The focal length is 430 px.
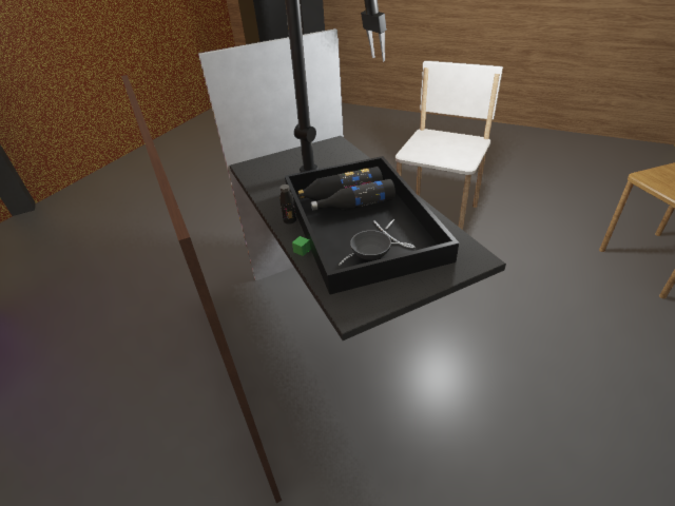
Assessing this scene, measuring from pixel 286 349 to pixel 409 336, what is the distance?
566mm

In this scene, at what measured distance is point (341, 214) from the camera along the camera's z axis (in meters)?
1.529

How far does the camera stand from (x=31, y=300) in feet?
7.557

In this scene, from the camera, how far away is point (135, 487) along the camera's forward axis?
1516 millimetres

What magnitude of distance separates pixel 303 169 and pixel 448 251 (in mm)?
750

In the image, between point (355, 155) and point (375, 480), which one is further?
point (355, 155)

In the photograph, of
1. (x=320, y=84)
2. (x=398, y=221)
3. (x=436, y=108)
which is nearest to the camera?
(x=398, y=221)

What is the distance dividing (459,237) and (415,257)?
24.0 cm

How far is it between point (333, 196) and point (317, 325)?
0.770 metres

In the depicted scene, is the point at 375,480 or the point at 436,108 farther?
the point at 436,108

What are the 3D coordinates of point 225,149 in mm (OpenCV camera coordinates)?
(-481, -445, 1836)

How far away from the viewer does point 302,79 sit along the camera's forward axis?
1512mm

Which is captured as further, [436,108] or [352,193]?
[436,108]

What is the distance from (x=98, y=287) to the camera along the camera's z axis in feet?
7.732

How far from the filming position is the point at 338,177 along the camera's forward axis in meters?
1.560

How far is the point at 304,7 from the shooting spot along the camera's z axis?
258.8 cm

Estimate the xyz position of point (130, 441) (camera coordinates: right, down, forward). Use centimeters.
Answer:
(-79.8, 72.5, 165.1)

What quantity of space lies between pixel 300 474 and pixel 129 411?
768 mm

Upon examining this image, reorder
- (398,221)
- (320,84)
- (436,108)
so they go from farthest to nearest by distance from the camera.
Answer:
(436,108) → (320,84) → (398,221)

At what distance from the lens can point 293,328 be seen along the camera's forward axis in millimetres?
2043

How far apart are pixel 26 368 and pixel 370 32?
2.143 m

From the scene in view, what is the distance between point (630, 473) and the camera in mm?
1453

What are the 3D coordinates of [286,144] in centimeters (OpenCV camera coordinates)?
(-23.3, -49.3, 195.5)
